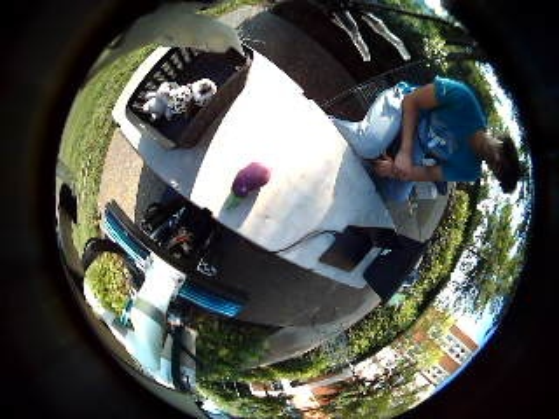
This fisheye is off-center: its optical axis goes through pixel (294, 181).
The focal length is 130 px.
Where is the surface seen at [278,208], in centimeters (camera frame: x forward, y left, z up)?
(51.6, 5.2, -6.1)

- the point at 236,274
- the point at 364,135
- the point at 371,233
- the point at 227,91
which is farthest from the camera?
the point at 236,274

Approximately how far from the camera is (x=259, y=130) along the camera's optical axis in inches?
16.63

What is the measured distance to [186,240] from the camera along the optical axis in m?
0.462

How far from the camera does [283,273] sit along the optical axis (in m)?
1.236

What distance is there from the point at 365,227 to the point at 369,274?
0.562 meters

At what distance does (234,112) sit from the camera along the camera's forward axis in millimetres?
382

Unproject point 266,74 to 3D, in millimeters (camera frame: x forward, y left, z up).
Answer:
(373, 94, 441)

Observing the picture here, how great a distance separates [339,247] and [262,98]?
2.520 feet

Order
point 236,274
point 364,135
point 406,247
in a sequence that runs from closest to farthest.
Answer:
point 364,135
point 406,247
point 236,274

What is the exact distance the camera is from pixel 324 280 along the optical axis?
145.2 cm

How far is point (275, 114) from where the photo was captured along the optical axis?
0.424 meters

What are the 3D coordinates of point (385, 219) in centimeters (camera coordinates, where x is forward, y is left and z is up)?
(75.6, -62.6, -17.2)

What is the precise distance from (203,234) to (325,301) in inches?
79.48

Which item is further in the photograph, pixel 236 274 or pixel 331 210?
pixel 236 274

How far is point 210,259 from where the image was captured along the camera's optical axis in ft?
1.195

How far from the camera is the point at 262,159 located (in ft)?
1.481

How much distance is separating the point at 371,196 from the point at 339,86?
1007 millimetres

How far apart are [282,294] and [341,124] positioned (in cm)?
174.4

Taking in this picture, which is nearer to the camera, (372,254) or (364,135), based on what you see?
(364,135)

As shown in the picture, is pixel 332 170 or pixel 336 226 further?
pixel 336 226

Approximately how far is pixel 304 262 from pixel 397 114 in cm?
85.0

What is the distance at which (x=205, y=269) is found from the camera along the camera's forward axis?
0.339 metres
